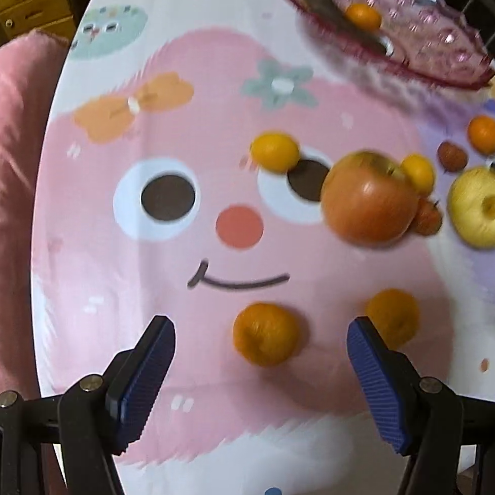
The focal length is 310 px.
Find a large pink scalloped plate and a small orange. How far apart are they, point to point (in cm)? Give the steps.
Large pink scalloped plate: at (429, 39), depth ~ 30.2 cm
Small orange: at (266, 329), depth ~ 17.3 cm
Offset in the image plane ~ 38.9 cm
Depth offset = 30.2 - 17.3 = 12.9 cm
Straight-line distance = sqrt(offset in the image plane**2 + depth offset**2) = sqrt(38.9**2 + 12.9**2) = 41.0 cm
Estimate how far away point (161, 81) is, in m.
0.253
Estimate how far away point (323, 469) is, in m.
0.177
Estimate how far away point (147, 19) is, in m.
0.281
